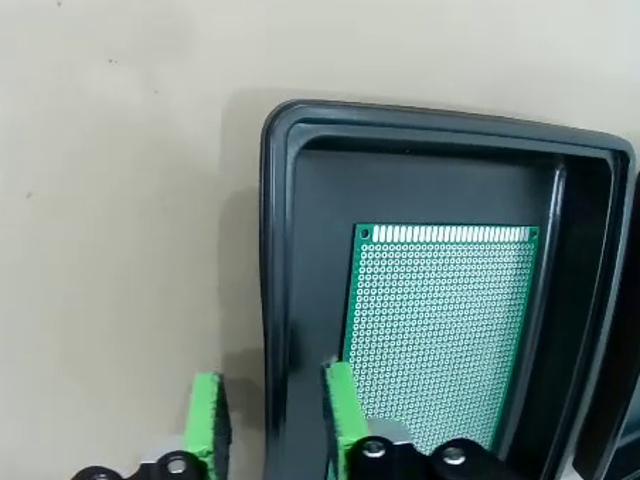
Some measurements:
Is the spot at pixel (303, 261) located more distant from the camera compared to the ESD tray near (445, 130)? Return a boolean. true
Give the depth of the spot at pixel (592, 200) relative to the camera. 174 mm
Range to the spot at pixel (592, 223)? 176 mm
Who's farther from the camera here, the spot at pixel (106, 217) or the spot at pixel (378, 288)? the spot at pixel (378, 288)
